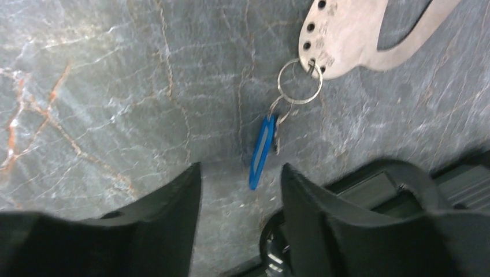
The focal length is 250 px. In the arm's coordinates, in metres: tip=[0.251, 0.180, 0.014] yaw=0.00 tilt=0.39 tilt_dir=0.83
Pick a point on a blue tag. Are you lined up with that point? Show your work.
Blue tag: pixel (264, 141)
Where the gripper would land: (237, 158)
Offset right in the image ≈ 0.014 m
Offset up in the image ≈ 0.015 m
Image right, in the arm's axes = (cos(yaw), sin(yaw)) = (cos(0.00), sin(0.00)) = (1.000, 0.000)
Image up, in the arm's axes = (-sin(yaw), cos(yaw)) = (0.000, 1.000)
Move = offset right * image right + offset up * image up = 0.014 * (1.000, 0.000) + 0.015 * (0.000, 1.000) = (0.014, 0.015) m
Target = tip + move = (0.251, 0.180) + (0.014, 0.015) = (0.265, 0.195) m
Distance to move = sqrt(0.014^2 + 0.015^2) = 0.021 m
Lined up (within 0.02 m)? 0.021 >= 0.02, so no
